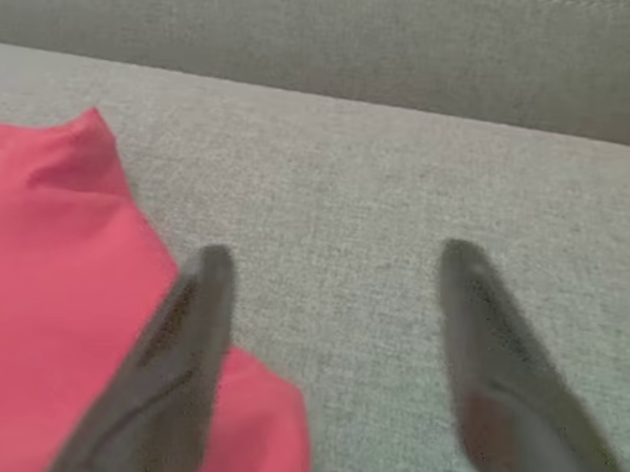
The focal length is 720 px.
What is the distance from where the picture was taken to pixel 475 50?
344mm

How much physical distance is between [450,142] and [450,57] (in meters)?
0.137

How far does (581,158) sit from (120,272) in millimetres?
145

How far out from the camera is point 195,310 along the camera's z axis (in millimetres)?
94

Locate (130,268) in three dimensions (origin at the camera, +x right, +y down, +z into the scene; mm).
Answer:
(-41, 7, 160)

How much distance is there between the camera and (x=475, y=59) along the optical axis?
34.6 cm

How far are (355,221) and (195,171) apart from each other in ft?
0.159

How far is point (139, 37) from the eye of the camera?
0.360 m

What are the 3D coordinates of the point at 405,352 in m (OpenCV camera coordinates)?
(0.020, 0.026, 0.164)

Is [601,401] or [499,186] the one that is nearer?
[601,401]

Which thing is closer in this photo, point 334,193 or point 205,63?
point 334,193

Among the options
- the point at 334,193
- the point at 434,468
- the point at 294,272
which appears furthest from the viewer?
the point at 334,193

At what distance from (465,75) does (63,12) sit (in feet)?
0.669

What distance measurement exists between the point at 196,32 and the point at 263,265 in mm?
212

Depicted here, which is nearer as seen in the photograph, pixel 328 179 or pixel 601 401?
pixel 601 401

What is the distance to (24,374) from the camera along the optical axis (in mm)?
140

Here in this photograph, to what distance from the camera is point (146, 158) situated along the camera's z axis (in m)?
0.207

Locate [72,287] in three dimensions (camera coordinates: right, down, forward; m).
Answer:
(-0.052, 0.011, 0.154)

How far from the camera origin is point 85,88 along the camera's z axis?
9.19 inches

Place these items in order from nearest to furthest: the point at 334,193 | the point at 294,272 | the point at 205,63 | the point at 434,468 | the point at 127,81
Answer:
the point at 434,468
the point at 294,272
the point at 334,193
the point at 127,81
the point at 205,63

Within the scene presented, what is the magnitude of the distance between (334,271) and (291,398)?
0.193 ft

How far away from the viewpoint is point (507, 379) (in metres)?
0.084

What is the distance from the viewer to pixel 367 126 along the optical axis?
227mm
